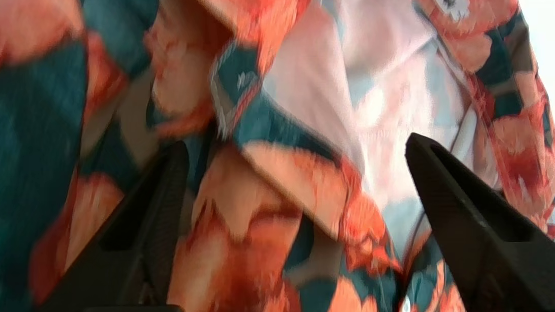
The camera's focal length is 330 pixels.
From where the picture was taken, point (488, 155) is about 289 mm away.
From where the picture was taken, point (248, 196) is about 129 mm away.
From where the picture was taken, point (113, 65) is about 110 mm away.
